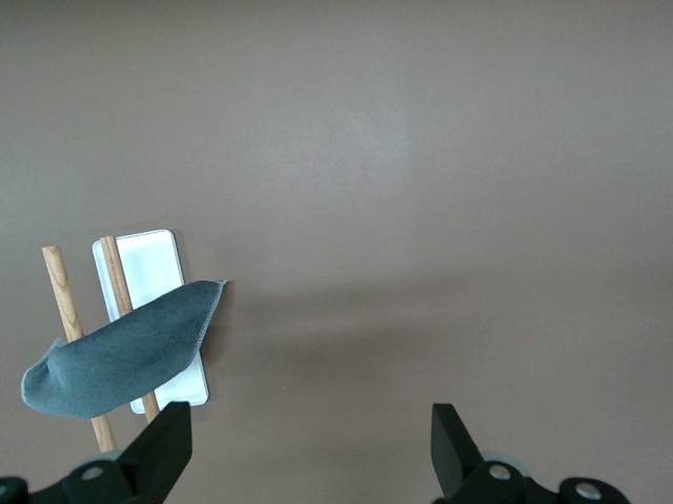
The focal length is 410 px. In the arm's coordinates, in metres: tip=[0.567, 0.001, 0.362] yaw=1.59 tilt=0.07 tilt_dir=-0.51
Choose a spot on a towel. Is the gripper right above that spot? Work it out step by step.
Towel: pixel (85, 377)
Where the gripper would land: (341, 263)
Gap right in the image ≈ -0.255 m
Gap up in the image ≈ -0.090 m
Image right, in the arm's axes = (cos(yaw), sin(yaw)) = (cos(1.59), sin(1.59)) = (-0.019, 1.000)
Image up, in the arm's axes = (-sin(yaw), cos(yaw)) = (-1.000, -0.019)
Move = gap right * image right + gap up * image up = -0.255 * (-0.019, 1.000) + (-0.090) * (-1.000, -0.019) = (0.095, -0.253) m
Goal = tip + move = (0.567, 0.001) + (0.095, -0.253) = (0.662, -0.252) m
Distance to move = sqrt(0.095^2 + (-0.253)^2) = 0.270 m
Lined up (within 0.02 m)? 0.270 >= 0.02, so no
